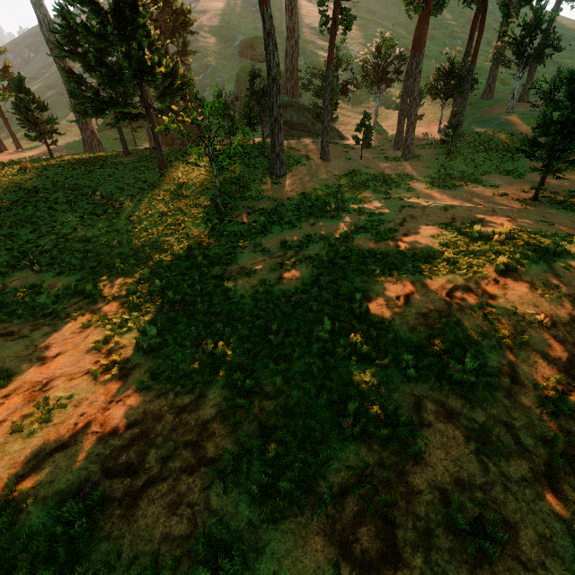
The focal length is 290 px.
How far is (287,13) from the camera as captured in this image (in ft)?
97.8

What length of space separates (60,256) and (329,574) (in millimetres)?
15011

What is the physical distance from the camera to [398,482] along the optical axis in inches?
179

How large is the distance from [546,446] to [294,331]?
17.4ft

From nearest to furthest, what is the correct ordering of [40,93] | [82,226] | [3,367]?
[3,367] < [82,226] < [40,93]

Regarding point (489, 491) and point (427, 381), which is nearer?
point (489, 491)

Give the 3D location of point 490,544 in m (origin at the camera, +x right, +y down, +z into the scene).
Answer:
(2.81, 3.56, 3.97)

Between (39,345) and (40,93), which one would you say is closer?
(39,345)

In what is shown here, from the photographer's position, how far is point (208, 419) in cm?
572

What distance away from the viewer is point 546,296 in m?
7.90

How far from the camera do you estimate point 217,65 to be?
49562 mm

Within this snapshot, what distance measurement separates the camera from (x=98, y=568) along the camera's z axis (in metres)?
3.95

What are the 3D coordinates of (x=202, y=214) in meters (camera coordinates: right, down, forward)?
(-4.70, -4.05, 15.91)

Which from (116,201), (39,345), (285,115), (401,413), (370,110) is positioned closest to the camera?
(401,413)

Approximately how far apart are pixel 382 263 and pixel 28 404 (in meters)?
10.3

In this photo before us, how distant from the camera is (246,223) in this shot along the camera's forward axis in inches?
604

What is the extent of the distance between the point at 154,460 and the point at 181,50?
40426mm

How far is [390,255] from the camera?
1021cm

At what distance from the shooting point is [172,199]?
17.1 metres

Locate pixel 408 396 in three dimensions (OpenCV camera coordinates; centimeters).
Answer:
(246, 222, 584)

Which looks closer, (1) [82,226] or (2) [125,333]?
(2) [125,333]

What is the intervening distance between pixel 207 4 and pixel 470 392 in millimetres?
91282

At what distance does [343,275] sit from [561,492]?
22.7 feet
